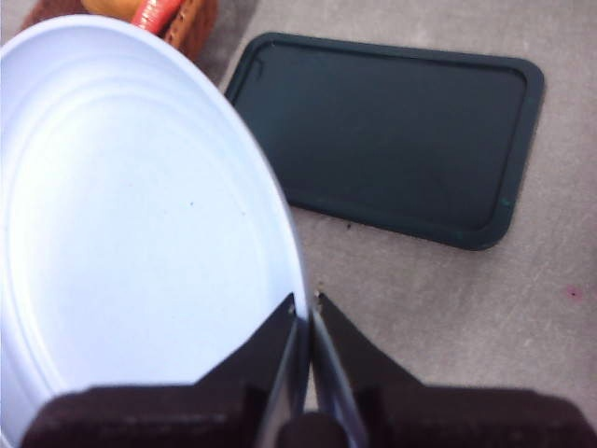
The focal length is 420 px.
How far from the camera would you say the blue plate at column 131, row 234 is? around 17.1 centimeters
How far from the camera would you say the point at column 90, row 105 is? around 16.5 centimeters
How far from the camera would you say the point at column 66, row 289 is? around 18.8 centimeters
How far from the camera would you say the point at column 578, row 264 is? around 28.5 centimeters
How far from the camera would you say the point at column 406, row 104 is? around 35.6 centimeters
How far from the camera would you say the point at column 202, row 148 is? around 14.7 centimeters
